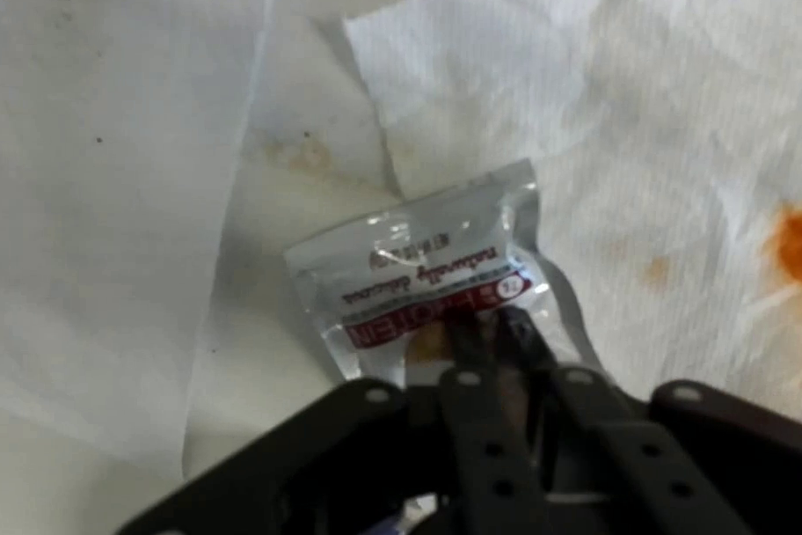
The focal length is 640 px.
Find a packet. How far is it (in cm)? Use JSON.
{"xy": [436, 256], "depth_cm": 16.3}
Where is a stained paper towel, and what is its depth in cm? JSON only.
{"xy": [702, 95], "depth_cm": 14.2}
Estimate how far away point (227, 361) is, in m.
0.207
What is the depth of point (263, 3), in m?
0.151
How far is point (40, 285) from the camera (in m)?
0.206
